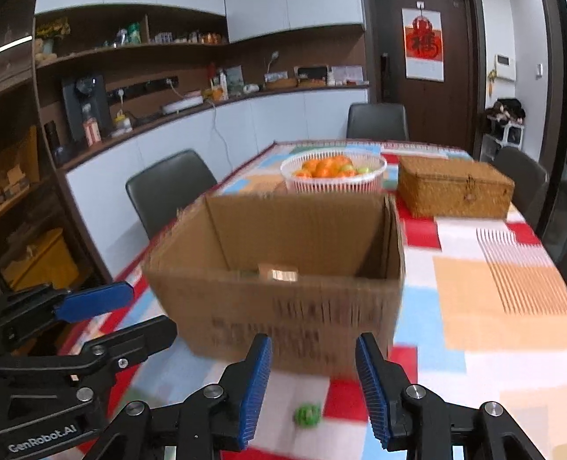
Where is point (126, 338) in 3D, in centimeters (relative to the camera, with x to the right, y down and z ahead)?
(-8.2, 5.1, 11.3)

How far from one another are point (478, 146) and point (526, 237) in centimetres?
197.1

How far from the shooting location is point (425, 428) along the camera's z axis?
0.165 feet

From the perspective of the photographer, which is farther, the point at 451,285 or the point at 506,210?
the point at 506,210

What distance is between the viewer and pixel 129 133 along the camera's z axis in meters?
1.03

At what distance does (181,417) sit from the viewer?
5.9 centimetres

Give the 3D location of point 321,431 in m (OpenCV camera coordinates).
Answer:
(0.033, 0.193, 0.207)

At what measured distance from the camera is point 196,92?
5.602 ft

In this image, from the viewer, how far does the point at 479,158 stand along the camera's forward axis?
1850 millimetres

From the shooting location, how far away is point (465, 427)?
5.0 centimetres

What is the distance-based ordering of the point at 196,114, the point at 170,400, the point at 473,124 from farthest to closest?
the point at 473,124 > the point at 196,114 > the point at 170,400

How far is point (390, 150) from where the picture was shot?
0.97 m

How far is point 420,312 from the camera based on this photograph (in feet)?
1.03

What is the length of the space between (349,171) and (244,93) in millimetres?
1764

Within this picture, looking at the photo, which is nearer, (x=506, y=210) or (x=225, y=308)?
(x=225, y=308)

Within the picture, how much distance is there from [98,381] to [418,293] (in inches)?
14.87

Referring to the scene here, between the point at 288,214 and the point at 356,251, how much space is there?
0.10m

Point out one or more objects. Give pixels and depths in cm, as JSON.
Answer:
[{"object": "open brown cardboard box", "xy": [275, 281], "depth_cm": 18.8}, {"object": "green wrapped candy", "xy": [308, 415], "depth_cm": 20.9}]
